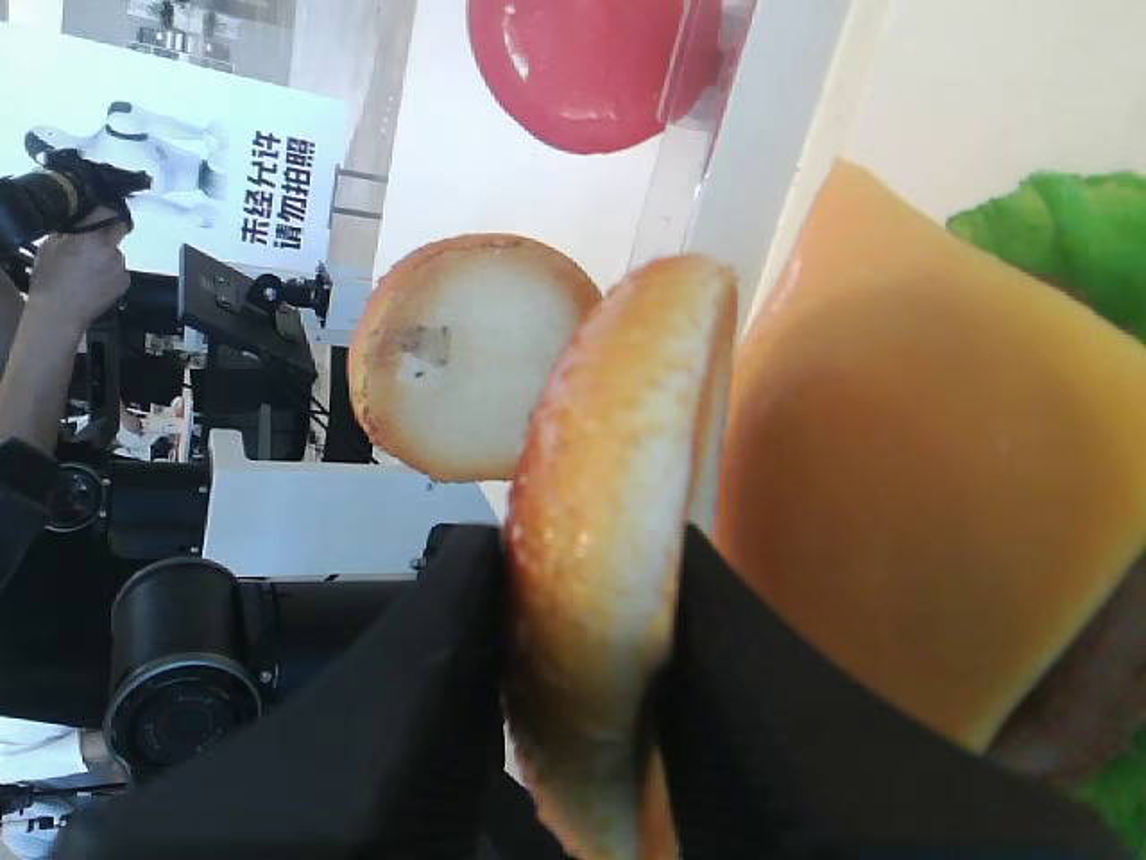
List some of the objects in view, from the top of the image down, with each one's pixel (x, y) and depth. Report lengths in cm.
1. red plate: [579, 76]; 26.8 cm
2. white sign: [242, 171]; 254.4 cm
3. green lettuce leaf: [1086, 235]; 15.1 cm
4. toasted bread bun: [453, 350]; 30.0 cm
5. toasted bread bun: [625, 434]; 10.4 cm
6. toasted bread bun: [935, 461]; 13.9 cm
7. black camera: [201, 651]; 38.4 cm
8. brown meat patty: [1089, 708]; 12.3 cm

